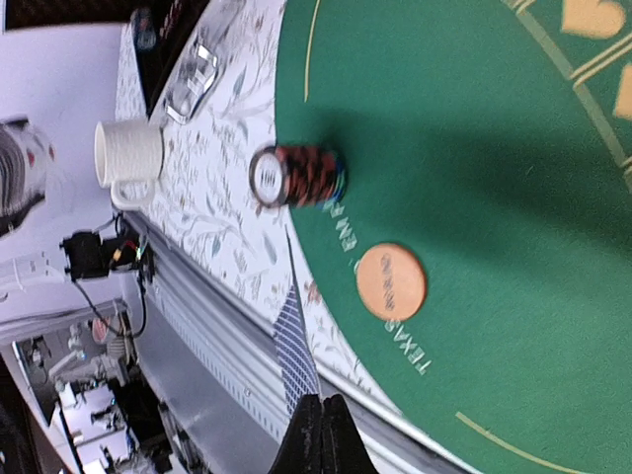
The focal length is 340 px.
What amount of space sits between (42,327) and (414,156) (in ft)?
3.06

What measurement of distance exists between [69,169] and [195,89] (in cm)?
53.1

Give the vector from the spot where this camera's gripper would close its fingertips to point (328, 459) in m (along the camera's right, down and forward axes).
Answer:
(0.001, -0.001, -0.028)

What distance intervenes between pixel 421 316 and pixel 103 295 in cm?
88.1

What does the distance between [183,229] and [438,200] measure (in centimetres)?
34.4

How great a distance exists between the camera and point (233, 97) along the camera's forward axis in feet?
0.95

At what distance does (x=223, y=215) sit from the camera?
0.34m

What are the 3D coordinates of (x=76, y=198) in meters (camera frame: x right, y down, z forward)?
(-0.575, -0.085, 0.660)

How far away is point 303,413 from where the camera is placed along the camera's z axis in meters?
0.08

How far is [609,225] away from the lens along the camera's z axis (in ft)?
0.36

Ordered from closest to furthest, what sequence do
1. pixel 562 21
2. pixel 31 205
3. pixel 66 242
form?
pixel 562 21, pixel 31 205, pixel 66 242

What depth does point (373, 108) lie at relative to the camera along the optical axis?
189 mm

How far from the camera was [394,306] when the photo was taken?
0.661 ft

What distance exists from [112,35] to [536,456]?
950mm

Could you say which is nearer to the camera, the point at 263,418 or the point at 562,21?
the point at 562,21

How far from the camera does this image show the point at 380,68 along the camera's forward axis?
0.589 ft

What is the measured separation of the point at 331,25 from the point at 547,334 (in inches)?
8.91

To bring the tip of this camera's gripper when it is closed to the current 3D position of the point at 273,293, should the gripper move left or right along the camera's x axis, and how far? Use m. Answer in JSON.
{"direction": "left", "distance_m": 0.042}

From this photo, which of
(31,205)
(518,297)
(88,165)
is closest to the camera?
(518,297)

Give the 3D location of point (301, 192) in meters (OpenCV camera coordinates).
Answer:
(-0.009, -0.024, 0.191)

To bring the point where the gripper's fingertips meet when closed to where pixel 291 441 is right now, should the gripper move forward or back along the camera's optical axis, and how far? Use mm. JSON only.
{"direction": "back", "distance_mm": 27}

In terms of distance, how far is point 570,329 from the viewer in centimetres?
13.0

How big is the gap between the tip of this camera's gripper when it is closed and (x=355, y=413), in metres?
0.19

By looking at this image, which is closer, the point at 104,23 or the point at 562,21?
the point at 562,21

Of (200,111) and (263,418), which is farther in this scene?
(263,418)

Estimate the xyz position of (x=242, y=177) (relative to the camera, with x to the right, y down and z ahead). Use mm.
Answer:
(-68, -52, 299)

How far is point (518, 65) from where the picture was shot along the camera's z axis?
126mm
